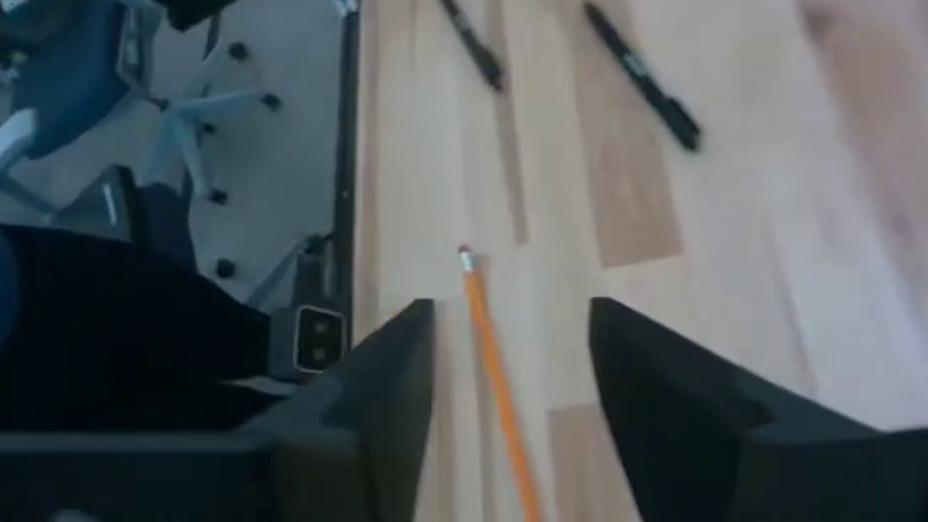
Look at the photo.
### Vertically in the frame, which direction is the black pen at pixel (665,104) from the pencil at pixel (475,286): down or up?
up

### With the gripper camera fixed, should the black pen at pixel (665,104) be shifted right or left to centre it horizontally?
left

### For a robot that picked up the black pen at pixel (665,104), which way would it carry it to reach the pencil at pixel (475,286), left or right in the frame?
left

### If the gripper moves 40 cm straight forward, do its fingertips undershoot the position level with the pencil at pixel (475,286)? (Y/N)
N

### i'm wondering: would 50 cm forward take the fingertips past the black pen at pixel (665,104)? (Y/N)
Y

